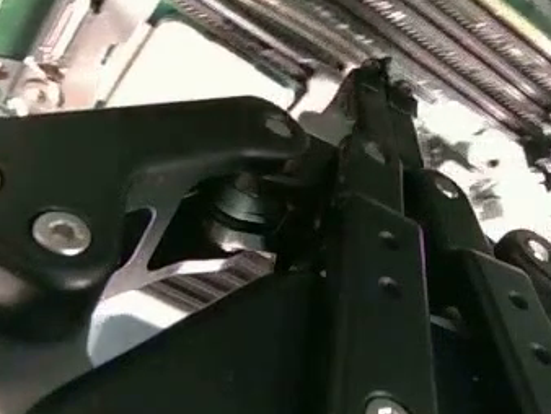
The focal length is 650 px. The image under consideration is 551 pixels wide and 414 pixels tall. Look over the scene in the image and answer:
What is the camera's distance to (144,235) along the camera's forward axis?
9.8cm

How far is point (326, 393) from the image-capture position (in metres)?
0.066

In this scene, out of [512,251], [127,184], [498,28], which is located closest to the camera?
[127,184]

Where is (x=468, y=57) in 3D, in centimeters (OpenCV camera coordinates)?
(4.8, -3.7, 15.3)

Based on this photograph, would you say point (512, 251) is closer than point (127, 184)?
No

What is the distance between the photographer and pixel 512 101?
0.527 feet

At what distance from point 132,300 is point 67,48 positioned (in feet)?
0.350

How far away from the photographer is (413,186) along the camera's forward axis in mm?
122

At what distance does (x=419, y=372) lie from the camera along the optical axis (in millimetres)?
72

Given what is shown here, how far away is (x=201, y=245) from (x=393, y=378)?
0.163ft

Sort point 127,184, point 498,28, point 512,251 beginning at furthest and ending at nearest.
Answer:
point 498,28, point 512,251, point 127,184

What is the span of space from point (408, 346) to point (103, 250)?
0.036 m

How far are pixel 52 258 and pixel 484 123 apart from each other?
131mm

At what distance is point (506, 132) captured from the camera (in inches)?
6.56

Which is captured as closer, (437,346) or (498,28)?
(437,346)

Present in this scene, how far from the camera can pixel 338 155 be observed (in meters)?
0.119

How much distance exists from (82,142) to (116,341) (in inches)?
6.16

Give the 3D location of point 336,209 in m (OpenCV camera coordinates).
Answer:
(0.009, 0.000, 0.097)

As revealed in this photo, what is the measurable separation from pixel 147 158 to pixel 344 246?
0.030 m

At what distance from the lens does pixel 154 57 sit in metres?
0.161

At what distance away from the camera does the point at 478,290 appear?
91 mm

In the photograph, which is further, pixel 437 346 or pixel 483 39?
pixel 483 39

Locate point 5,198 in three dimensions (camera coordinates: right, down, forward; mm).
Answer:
(-30, -1, 75)
